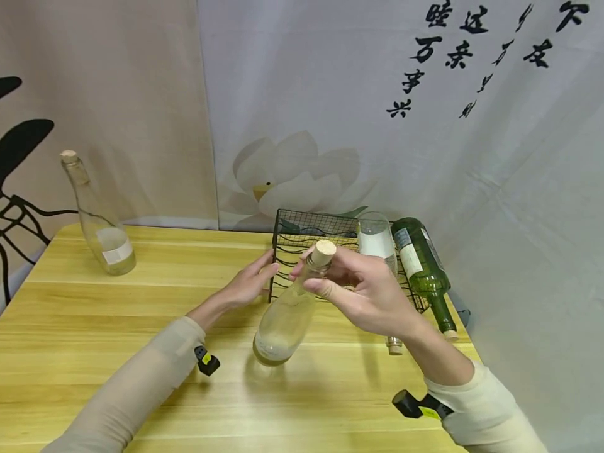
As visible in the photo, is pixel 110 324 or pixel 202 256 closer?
pixel 110 324

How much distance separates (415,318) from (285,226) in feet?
1.48

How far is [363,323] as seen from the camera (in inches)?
12.77

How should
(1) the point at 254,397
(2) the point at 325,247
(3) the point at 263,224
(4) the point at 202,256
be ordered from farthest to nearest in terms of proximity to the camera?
(3) the point at 263,224, (4) the point at 202,256, (1) the point at 254,397, (2) the point at 325,247

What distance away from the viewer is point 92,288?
0.62m

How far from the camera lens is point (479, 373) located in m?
0.35

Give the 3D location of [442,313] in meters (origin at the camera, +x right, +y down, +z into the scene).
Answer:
(0.258, 0.178, 0.574)

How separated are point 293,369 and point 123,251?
0.44 metres

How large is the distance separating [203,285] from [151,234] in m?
0.23

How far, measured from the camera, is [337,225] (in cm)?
76.2

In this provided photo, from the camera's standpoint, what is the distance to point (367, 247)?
0.68 meters

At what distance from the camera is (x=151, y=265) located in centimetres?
69.7

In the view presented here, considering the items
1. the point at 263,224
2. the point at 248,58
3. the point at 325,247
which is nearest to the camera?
the point at 325,247

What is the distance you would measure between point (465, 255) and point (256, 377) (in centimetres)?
58.3

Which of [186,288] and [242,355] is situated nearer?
[242,355]

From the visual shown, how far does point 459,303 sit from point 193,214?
0.73 m

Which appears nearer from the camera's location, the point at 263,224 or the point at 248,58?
the point at 248,58

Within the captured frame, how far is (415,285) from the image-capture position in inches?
25.46

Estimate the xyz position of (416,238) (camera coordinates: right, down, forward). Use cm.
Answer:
(27.8, 3.1, 75.5)

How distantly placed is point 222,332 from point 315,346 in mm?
199

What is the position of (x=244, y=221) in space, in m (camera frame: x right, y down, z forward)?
(-0.157, -0.014, 0.808)

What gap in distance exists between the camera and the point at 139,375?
15.20 inches

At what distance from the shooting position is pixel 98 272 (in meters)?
0.66
